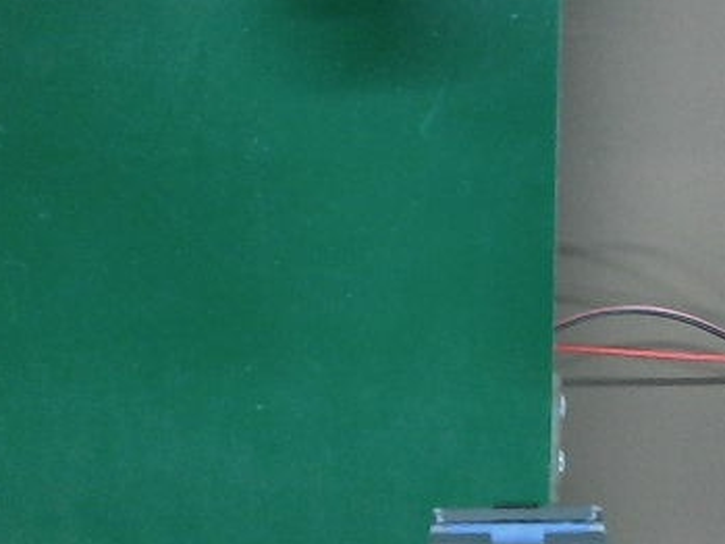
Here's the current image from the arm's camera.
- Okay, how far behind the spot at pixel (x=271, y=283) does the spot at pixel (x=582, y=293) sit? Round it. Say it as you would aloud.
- Seven centimetres.
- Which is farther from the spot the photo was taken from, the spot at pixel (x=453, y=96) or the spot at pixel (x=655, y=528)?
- The spot at pixel (x=655, y=528).
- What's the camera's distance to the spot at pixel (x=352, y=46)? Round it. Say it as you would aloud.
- Twenty-three centimetres.
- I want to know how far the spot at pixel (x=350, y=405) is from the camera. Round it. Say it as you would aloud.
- Twenty-three centimetres.
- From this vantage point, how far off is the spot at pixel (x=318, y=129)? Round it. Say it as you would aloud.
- Twenty-three centimetres.
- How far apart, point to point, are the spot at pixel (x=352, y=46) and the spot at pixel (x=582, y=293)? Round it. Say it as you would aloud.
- Twelve centimetres.
